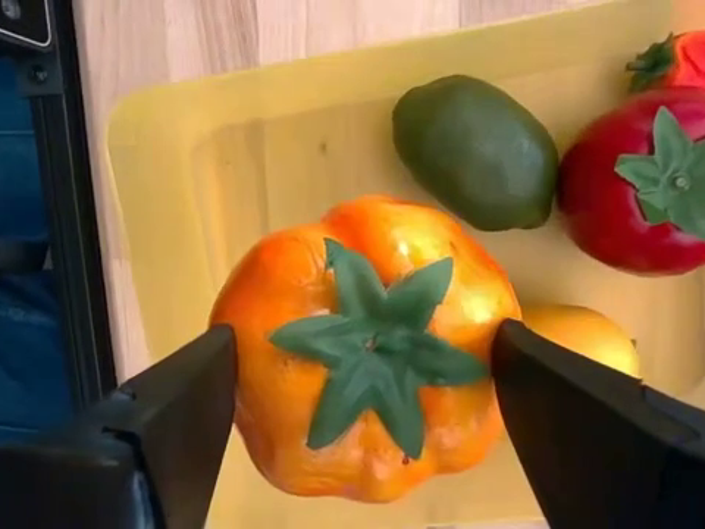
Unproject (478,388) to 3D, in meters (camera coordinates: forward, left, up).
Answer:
(0.103, -0.026, -0.026)

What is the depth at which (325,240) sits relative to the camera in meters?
0.104

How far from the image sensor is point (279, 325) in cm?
9.9

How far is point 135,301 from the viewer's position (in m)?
0.252

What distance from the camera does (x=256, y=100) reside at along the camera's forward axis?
0.755 ft

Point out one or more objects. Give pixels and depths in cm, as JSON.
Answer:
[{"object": "red tomato", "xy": [666, 177], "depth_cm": 16.7}, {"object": "green stem", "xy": [364, 346], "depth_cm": 9.9}, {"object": "green avocado", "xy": [475, 147], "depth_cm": 18.5}]

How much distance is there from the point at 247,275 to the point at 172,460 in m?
0.049

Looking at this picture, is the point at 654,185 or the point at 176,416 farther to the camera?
the point at 654,185

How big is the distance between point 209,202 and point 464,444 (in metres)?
0.182

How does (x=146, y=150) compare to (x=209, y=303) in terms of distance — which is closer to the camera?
(x=146, y=150)

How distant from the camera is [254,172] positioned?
236 millimetres

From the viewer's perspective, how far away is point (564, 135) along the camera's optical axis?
0.744ft

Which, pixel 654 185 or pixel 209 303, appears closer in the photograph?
pixel 654 185

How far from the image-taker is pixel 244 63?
0.228 m

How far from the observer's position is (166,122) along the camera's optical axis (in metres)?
0.226

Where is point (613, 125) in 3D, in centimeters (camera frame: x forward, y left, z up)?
(17.9, -9.4, 5.0)

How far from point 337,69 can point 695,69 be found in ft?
0.473

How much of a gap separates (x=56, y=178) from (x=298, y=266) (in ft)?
0.675
